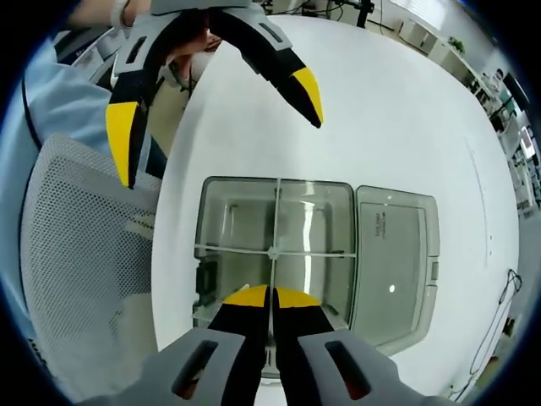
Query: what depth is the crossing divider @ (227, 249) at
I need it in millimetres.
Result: 159
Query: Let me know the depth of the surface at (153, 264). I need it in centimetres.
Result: 16.1
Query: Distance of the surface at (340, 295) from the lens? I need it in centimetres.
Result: 12.6
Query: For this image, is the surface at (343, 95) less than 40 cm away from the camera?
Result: Yep
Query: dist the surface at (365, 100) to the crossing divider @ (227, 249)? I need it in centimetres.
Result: 27.3
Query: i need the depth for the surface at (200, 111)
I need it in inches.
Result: 8.1
